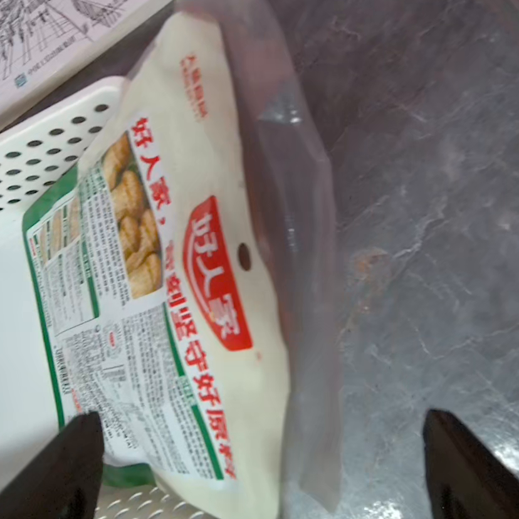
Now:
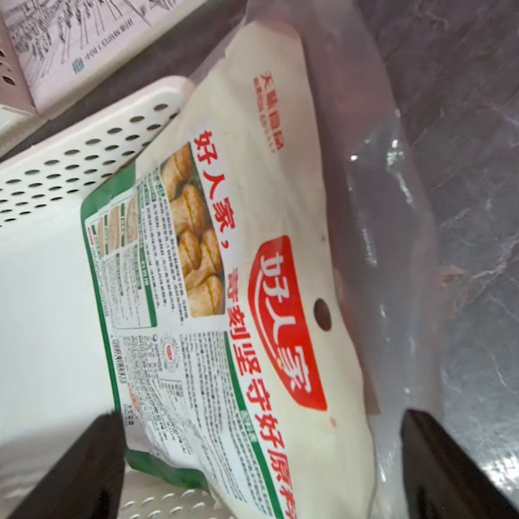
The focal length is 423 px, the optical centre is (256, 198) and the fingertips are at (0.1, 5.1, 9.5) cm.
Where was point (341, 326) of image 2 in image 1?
[259, 263]
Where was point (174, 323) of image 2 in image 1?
[116, 308]
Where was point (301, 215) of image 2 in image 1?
[224, 171]
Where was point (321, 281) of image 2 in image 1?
[242, 226]
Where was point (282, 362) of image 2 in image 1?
[213, 314]
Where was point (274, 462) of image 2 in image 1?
[213, 421]
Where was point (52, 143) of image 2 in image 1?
out of view
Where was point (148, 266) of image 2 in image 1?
[90, 257]
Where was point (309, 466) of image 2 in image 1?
[242, 410]
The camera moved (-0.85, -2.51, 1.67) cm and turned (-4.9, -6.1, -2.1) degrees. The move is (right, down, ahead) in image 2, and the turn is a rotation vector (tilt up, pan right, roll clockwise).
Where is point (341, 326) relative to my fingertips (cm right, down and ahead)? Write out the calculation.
Match in image 1: (259, 263)
Lens distortion: small
Corrected for the turn = (259, 263) rotated by (4.9, 6.1, 2.1) degrees = (302, 228)
Shift in y = 228 − 326 = -98 px
Pixels from centre = 228 − 198 = 30 px
Depth = (focal length × move down − pixels from centre × move ahead) / shift = (423 × (-2.51) − 30 × 1.67) / (-98) = (-1061.73 − 50.1) / (-98) = -1111.83 / (-98) = 11.3 cm
Right of the camera ≈ 2.3 cm
Down from the camera ≈ 3.2 cm
Offset = (right, down, depth) − fingertips = (2.3, 3.2, 11.3) − (0.1, 5.1, 9.5) = (2.2, -1.9, 1.8) cm
Between the fingers? no
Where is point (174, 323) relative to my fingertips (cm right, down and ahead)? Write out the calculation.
Match in image 1: (116, 308)
Lens distortion: small
Corrected for the turn = (116, 308) rotated by (4.9, 6.1, 2.1) degrees = (163, 263)
Shift in y = 263 − 323 = -60 px
Pixels from centre = 263 − 198 = 65 px
Depth = (focal length × move down − pixels from centre × move ahead) / shift = (423 × (-2.51) − 65 × 1.67) / (-60) = (-1061.73 − 108.55) / (-60) = -1170.28 / (-60) = 19.5 cm
Right of the camera ≈ -3.8 cm
Down from the camera ≈ 5.3 cm
Offset = (right, down, depth) − fingertips = (-3.8, 5.3, 19.5) − (0.1, 5.1, 9.5) = (-3.9, 0.2, 10.0) cm
Between the fingers? no
